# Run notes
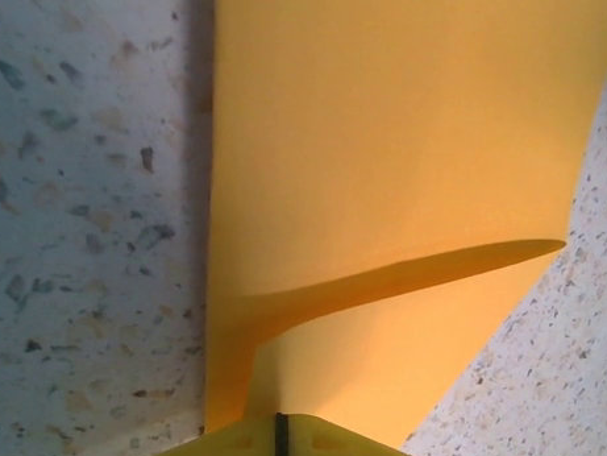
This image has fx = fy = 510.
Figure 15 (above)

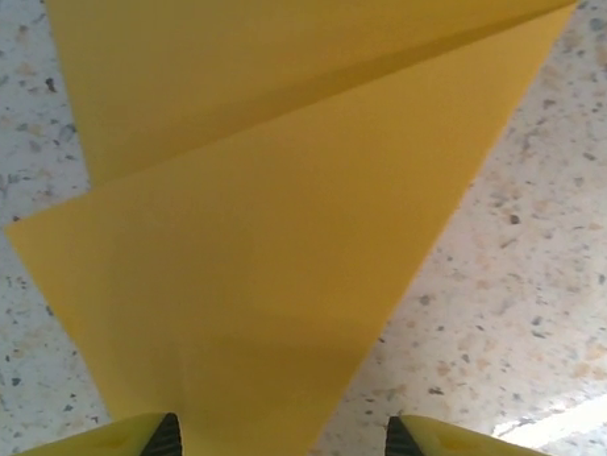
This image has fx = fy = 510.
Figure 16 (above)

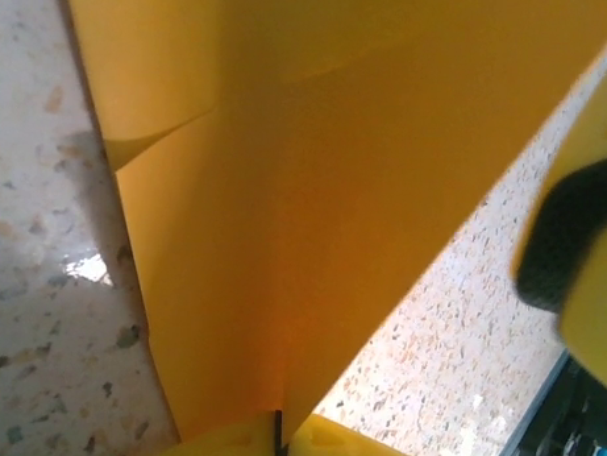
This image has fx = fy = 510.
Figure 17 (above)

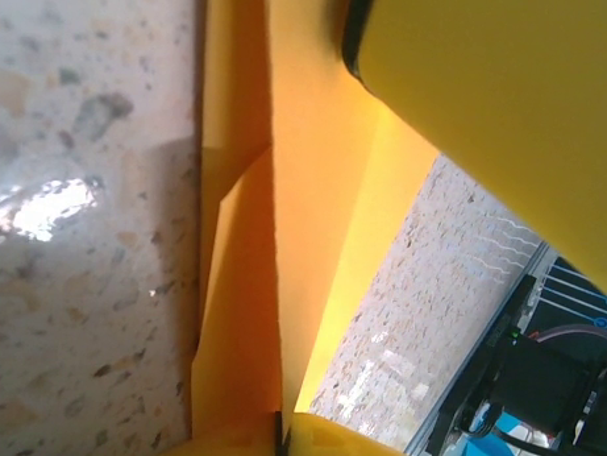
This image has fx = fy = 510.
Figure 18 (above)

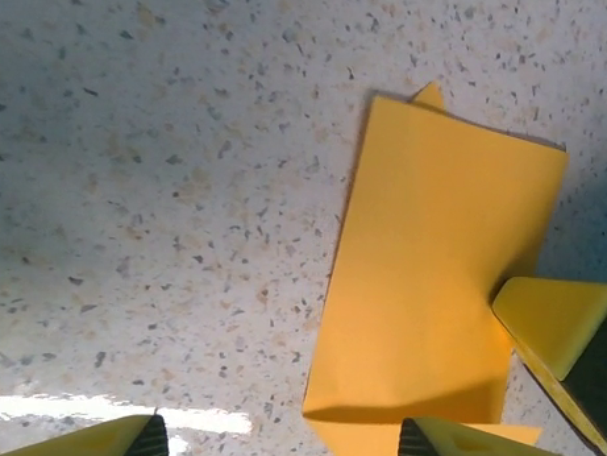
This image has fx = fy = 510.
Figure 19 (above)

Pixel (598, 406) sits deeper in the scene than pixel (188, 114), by 3 centimetres.
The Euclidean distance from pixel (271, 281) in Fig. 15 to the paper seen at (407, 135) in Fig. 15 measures 4 centimetres.
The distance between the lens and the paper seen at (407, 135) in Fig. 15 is 10 centimetres.
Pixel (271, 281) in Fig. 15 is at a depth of 9 centimetres.
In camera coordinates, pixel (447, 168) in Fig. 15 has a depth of 11 centimetres.
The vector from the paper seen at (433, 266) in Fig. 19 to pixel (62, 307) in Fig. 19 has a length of 12 centimetres.
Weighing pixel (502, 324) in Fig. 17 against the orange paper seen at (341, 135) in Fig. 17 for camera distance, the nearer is the orange paper seen at (341, 135) in Fig. 17.
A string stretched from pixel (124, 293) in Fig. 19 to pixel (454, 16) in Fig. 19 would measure 13 centimetres.
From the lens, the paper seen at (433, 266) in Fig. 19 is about 18 centimetres away.
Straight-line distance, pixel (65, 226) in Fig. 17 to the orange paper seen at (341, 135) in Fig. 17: 4 centimetres.
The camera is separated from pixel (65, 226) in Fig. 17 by 6 centimetres.
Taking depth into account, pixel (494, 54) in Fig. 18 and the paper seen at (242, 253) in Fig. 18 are 4 centimetres apart.
